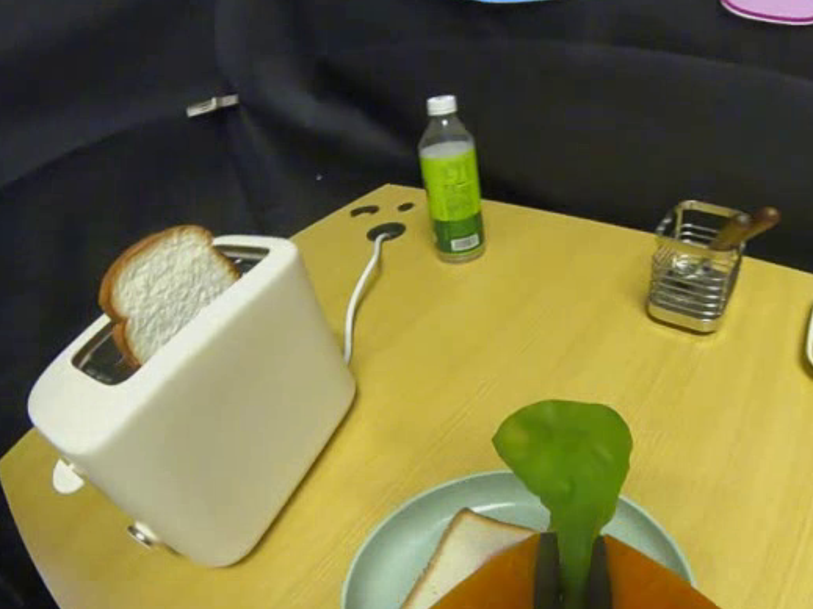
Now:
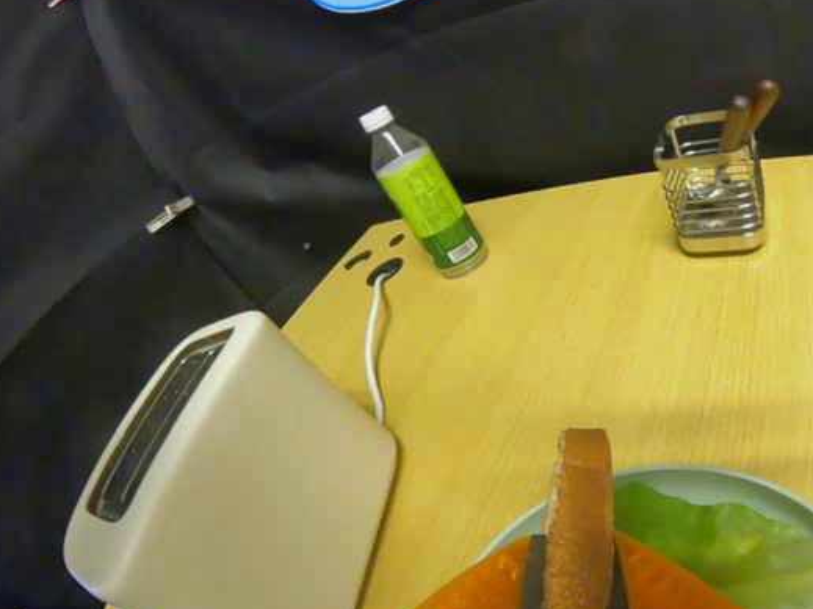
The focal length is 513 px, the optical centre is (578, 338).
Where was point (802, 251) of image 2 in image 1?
[743, 347]
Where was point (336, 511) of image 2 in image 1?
[290, 435]
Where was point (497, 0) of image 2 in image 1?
[595, 37]
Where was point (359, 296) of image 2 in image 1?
[358, 246]
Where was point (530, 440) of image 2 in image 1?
[470, 423]
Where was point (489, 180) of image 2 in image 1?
[507, 186]
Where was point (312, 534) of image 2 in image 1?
[266, 448]
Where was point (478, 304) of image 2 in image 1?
[461, 292]
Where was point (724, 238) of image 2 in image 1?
[685, 316]
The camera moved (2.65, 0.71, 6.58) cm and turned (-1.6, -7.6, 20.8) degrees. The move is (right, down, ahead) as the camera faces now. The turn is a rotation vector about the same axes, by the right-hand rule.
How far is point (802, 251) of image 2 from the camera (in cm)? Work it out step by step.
Match in image 1: (743, 347)
Lens distortion: too large to triangulate
Depth ≈ 38.1 cm
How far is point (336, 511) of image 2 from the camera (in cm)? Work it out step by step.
Match in image 1: (290, 435)
Lens distortion: too large to triangulate
Depth ≈ 26.3 cm
